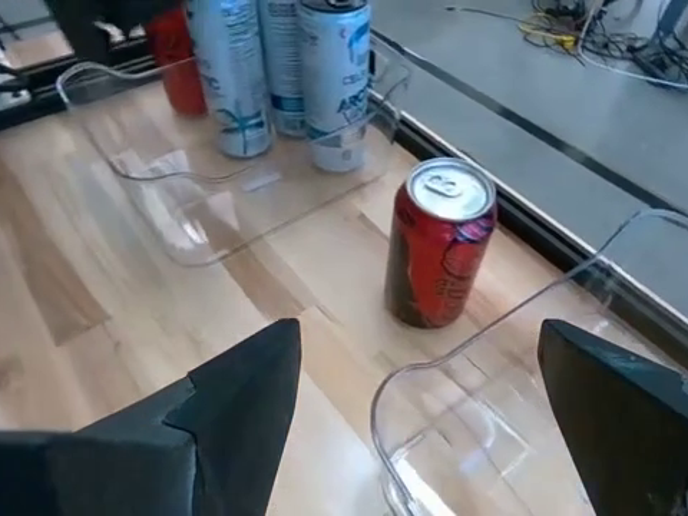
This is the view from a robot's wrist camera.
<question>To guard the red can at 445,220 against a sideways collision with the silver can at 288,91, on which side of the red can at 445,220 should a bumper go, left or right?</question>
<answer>left</answer>
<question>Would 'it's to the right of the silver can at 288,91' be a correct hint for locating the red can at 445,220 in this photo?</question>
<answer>yes</answer>
